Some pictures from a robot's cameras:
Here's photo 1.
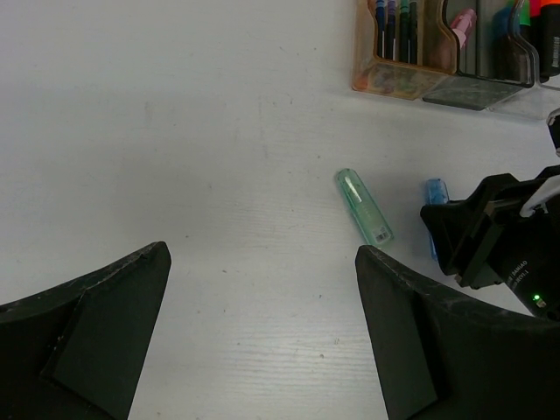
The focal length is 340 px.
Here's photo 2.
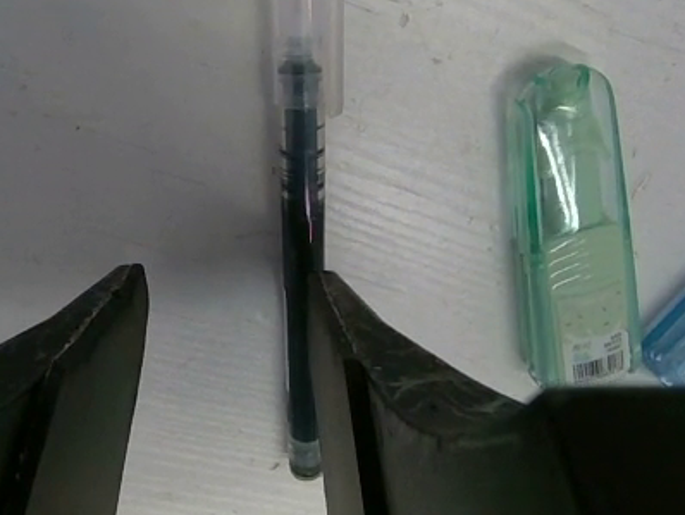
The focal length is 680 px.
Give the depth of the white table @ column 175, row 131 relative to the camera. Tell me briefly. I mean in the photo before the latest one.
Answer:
Somewhere near 33.0 cm.
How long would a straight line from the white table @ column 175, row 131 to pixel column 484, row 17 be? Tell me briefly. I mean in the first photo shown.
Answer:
37.4 cm
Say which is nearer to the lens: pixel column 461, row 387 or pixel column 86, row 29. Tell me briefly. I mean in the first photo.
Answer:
Pixel column 461, row 387 is closest.
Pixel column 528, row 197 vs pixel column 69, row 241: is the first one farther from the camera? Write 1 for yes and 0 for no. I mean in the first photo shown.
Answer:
0
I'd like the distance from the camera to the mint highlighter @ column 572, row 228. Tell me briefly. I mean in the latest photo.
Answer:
It's 15.9 cm away.
